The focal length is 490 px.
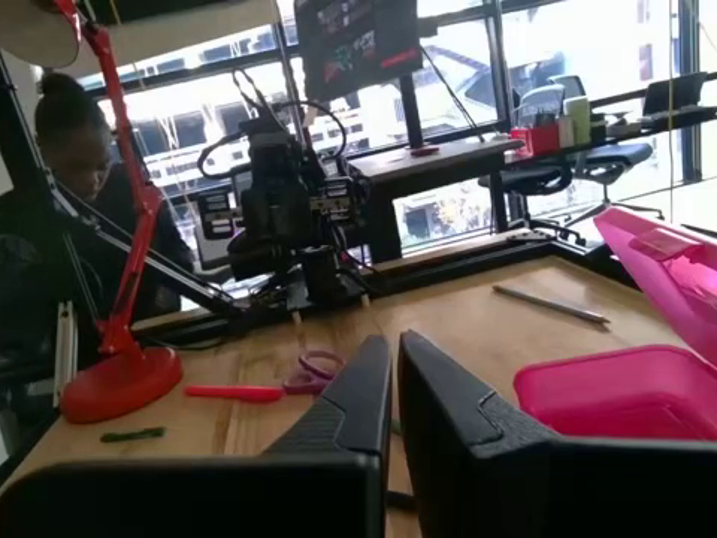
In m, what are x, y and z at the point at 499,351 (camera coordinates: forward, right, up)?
(0.524, 0.151, -0.089)

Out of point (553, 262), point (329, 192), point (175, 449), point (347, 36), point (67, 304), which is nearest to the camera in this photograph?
point (175, 449)

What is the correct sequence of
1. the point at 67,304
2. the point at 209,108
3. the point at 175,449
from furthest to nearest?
the point at 209,108
the point at 67,304
the point at 175,449

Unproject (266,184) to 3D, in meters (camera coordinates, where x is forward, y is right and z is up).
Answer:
(0.563, -0.107, 0.098)

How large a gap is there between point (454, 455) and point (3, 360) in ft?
2.731

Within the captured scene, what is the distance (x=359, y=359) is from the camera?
89 mm

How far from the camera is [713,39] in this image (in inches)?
122.85

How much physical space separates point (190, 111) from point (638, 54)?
2903mm

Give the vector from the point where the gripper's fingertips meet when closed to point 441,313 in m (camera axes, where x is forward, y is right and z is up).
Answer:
(0.547, 0.104, -0.040)

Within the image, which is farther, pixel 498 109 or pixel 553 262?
pixel 498 109

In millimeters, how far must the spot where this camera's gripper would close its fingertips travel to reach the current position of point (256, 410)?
432

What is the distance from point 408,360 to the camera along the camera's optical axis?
90mm

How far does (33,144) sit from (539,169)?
2.512 metres

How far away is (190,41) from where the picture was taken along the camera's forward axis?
2669mm

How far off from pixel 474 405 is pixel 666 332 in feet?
1.697

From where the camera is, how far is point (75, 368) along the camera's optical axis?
25.22 inches

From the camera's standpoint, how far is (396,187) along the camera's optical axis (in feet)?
3.329

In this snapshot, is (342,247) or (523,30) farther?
(523,30)

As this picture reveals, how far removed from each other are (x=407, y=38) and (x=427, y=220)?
6.802ft

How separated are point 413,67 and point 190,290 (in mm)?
678

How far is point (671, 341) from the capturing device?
47.9 cm

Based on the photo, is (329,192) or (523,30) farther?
(523,30)

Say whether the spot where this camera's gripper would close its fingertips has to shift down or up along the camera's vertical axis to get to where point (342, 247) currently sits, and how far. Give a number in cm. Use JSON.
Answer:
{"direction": "up", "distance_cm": 5.1}

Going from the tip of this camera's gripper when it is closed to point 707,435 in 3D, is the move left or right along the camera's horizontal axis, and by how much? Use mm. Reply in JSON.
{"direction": "right", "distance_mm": 237}

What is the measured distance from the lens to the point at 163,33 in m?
2.628

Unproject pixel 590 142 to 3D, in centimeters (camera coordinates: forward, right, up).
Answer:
(223.7, 105.7, 57.5)

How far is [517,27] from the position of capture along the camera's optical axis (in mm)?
3092
